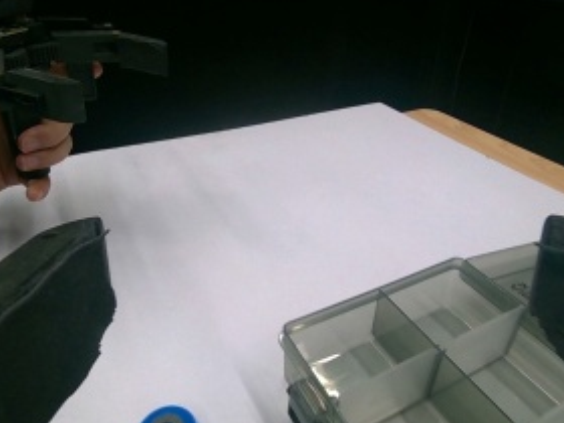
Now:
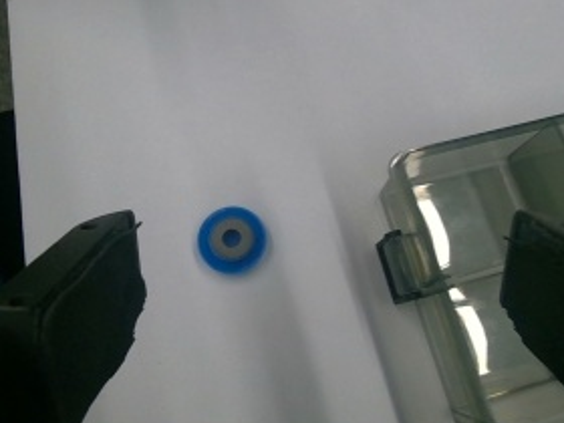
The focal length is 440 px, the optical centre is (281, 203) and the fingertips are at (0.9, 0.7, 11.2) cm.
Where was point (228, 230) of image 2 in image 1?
out of view
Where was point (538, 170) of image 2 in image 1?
[403, 344]
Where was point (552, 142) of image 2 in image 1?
[395, 314]
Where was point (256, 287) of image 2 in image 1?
out of view
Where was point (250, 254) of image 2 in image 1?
out of view
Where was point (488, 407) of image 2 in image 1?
out of view
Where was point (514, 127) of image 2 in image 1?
[356, 298]
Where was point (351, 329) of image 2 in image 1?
out of view
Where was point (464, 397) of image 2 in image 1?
out of view
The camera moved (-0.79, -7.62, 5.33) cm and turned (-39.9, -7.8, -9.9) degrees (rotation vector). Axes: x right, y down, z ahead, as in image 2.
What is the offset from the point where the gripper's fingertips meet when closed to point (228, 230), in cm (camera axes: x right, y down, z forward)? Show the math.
In image 1: out of view, so can't triangulate
Depth by eye ≈ 18.5 cm
Right of the camera = (x - centre x) * depth / focal length = (228 - 281) * 18.5 / 440 = -2.2 cm
Down from the camera = (y - centre y) * depth / focal length = (230 - 203) * 18.5 / 440 = 1.1 cm
Offset = (right, down, depth) - fingertips = (-2.2, 1.1, 18.5) - (0.9, 0.7, 11.2) = (-3.1, 0.4, 7.3) cm
Would the fingertips close on that exact spot? no
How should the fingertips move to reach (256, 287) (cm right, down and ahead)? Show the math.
In image 1: out of view, so can't triangulate
Depth by eye ≈ 18.7 cm
Right of the camera = (x - centre x) * depth / focal length = (256 - 281) * 18.7 / 440 = -1.1 cm
Down from the camera = (y - centre y) * depth / focal length = (287 - 203) * 18.7 / 440 = 3.6 cm
Offset = (right, down, depth) - fingertips = (-1.1, 3.6, 18.7) - (0.9, 0.7, 11.2) = (-2.0, 2.9, 7.5) cm
Would the fingertips close on that exact spot? no
